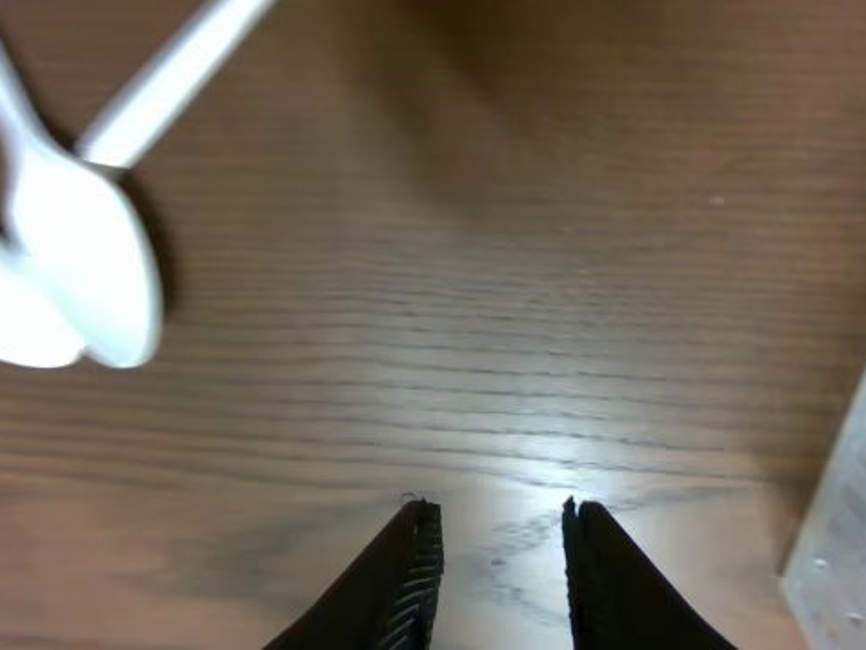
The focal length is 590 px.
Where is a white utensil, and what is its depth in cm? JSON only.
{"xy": [137, 115], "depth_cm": 16.5}
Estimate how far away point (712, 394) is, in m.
0.195
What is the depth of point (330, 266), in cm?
18.1
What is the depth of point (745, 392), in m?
0.195
